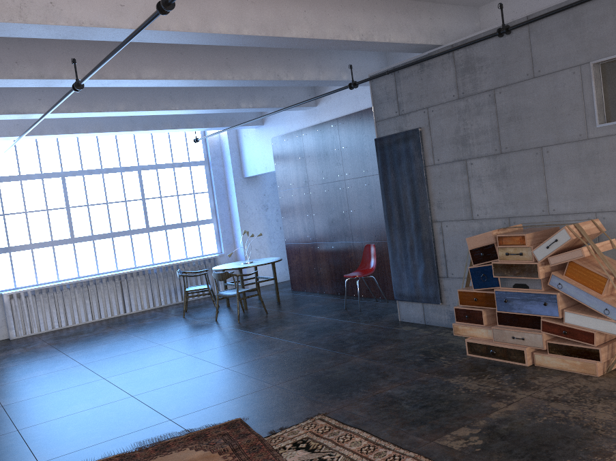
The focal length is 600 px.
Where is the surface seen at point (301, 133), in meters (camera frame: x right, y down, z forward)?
(-0.12, -1.82, 11.39)

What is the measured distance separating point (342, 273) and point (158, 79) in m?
5.11

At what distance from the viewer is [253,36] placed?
19.5ft

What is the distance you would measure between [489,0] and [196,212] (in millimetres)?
8076

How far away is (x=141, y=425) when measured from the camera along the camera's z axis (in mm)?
5429

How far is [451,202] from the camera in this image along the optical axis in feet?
23.5

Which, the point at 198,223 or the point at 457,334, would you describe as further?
the point at 198,223

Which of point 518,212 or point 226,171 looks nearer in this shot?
point 518,212

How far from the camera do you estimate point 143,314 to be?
1201 centimetres

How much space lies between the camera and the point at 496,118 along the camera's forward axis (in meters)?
6.47

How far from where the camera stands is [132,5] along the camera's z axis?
525 cm

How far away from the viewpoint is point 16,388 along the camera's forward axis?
24.4 feet

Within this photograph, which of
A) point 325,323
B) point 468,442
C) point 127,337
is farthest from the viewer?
point 127,337

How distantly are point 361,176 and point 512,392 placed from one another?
5.66 m

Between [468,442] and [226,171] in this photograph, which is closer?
[468,442]

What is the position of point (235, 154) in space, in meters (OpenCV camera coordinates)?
(-1.61, -1.69, 13.54)

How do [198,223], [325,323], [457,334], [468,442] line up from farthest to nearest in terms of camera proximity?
[198,223], [325,323], [457,334], [468,442]

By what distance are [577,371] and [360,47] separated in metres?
4.14

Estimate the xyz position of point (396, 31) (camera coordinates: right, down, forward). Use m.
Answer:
(1.01, -2.28, 6.92)

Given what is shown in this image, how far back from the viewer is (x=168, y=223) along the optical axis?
1316cm

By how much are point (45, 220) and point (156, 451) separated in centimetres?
833

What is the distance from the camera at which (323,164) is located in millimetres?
10970

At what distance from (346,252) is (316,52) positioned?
3.68 metres
